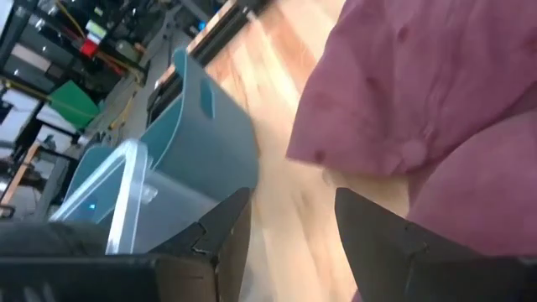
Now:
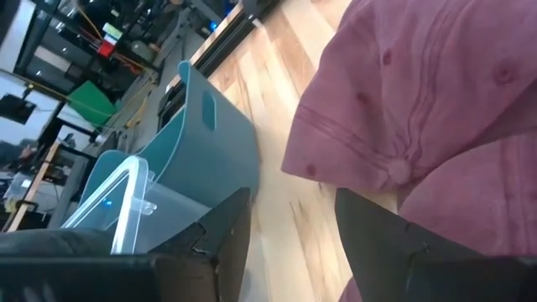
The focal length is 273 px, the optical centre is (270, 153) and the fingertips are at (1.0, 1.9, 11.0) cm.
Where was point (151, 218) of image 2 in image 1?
[151, 208]
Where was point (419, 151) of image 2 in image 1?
[437, 130]
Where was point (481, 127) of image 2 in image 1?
[509, 99]
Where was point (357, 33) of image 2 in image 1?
[365, 13]
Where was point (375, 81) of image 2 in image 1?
[386, 63]
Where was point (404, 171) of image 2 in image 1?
[421, 152]
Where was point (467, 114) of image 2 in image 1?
[494, 87]
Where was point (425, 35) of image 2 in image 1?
[446, 8]
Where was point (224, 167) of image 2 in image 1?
[223, 157]
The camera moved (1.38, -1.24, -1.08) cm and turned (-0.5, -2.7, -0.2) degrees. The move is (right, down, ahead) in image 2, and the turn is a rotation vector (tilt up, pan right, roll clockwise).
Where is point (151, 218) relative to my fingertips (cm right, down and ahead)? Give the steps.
Match in image 1: (151, 208)
Lens distortion: small
Corrected for the turn = (151, 208) rotated by (0.5, 2.7, 0.2) degrees = (166, 204)
Shift in x = 166 - 151 = 15 px
Pixels from centre = 166 - 270 = -104 px
Depth = (focal length * move right - pixels from centre * move ahead) / shift = (273 * 1.38 - (-104) * (-1.08)) / 15 = (376.74 - 112.32) / 15 = 264.42 / 15 = 17.6 cm
Right of the camera = (x - centre x) * depth / focal length = (151 - 270) * 17.6 / 273 = -7.7 cm
Down from the camera = (y - centre y) * depth / focal length = (218 - 153) * 17.6 / 273 = 4.2 cm
Offset = (right, down, depth) - fingertips = (-7.7, 4.2, 17.6) - (1.0, 1.9, 11.0) = (-8.7, 2.3, 6.6) cm
Between the fingers? no
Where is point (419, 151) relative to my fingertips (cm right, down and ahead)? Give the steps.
Match in image 1: (437, 130)
Lens distortion: small
Corrected for the turn = (437, 130) rotated by (0.5, 2.7, 0.2) degrees = (455, 127)
Shift in x = 455 - 419 = 36 px
Pixels from centre = 455 - 270 = 185 px
Depth = (focal length * move right - pixels from centre * move ahead) / shift = (273 * 1.38 - 185 * (-1.08)) / 36 = (376.74 - (-199.8)) / 36 = 576.54 / 36 = 16.0 cm
Right of the camera ~ 8.9 cm
Down from the camera ~ -0.1 cm
Offset = (right, down, depth) - fingertips = (8.9, -0.1, 16.0) - (1.0, 1.9, 11.0) = (7.9, -2.0, 5.0) cm
Between the fingers? no
